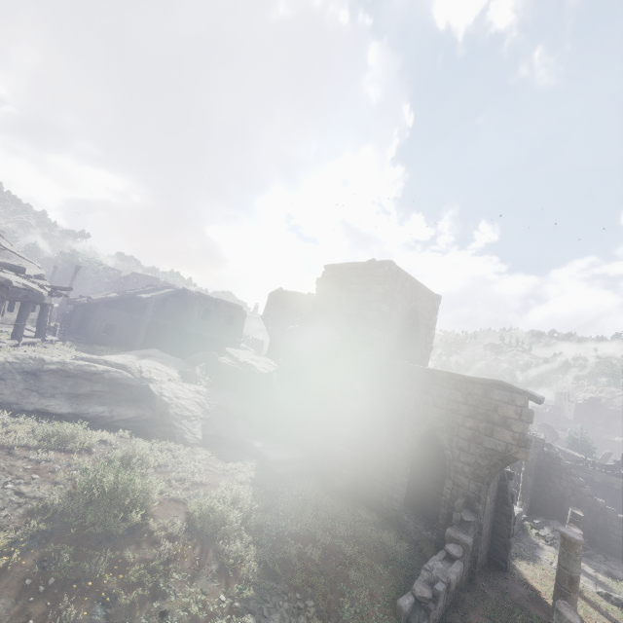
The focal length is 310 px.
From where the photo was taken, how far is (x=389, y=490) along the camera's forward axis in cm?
1295

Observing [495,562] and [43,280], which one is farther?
[43,280]

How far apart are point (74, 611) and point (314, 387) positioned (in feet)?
37.1

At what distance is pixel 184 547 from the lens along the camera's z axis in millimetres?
7031

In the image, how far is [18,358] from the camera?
12195mm

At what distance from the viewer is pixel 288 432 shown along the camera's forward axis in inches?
656

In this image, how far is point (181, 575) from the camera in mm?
6512

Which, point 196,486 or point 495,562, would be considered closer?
point 196,486

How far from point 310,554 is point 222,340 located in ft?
64.8

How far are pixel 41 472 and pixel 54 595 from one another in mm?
3349

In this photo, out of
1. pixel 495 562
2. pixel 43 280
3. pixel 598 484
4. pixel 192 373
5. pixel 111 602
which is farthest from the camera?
pixel 598 484

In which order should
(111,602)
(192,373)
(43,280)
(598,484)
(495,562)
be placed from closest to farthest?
1. (111,602)
2. (495,562)
3. (192,373)
4. (43,280)
5. (598,484)

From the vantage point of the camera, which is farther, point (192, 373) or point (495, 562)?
point (192, 373)

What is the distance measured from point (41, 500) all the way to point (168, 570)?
3.24 metres

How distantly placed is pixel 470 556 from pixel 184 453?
10.5 meters

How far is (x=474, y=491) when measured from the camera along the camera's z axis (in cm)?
1095

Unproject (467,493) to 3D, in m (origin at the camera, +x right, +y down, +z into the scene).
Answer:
(5.55, 6.45, 11.07)

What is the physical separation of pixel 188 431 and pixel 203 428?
3.94 feet

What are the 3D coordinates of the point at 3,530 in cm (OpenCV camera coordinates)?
(-610, 432, 616)

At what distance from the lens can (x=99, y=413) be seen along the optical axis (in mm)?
12016

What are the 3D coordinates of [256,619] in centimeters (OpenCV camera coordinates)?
(-112, 628, 635)

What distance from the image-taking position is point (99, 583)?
230 inches

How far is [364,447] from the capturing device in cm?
1413
